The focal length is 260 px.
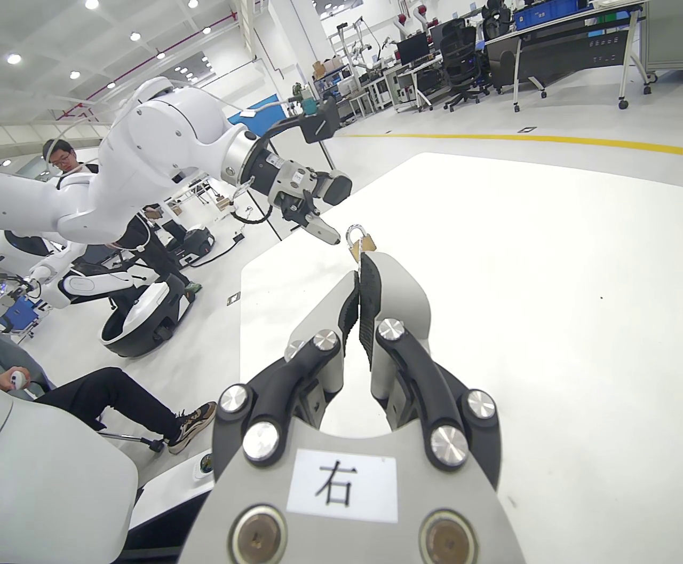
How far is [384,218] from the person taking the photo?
20.55 inches

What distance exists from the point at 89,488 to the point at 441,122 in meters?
4.486

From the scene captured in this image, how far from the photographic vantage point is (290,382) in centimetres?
7.3

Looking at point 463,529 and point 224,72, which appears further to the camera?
point 224,72

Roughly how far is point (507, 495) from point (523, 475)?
0.017 meters

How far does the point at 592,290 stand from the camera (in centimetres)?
23.0

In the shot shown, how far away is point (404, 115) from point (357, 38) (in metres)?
2.066

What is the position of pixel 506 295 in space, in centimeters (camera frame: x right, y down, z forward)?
(17.2, 2.5, 26.9)

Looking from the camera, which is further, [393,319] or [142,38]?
[142,38]

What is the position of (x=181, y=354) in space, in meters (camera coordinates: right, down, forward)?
(-1.205, 0.617, 1.825)

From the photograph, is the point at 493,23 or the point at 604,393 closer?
the point at 604,393

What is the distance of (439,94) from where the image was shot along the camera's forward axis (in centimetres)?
450.2

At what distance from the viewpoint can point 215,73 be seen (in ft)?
16.696

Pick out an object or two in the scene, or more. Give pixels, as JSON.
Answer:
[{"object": "padlock", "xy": [361, 241]}]

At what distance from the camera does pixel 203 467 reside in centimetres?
63.9

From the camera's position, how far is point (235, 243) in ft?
10.319

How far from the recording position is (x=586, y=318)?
0.215m

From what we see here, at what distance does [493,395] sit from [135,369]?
263.9 cm
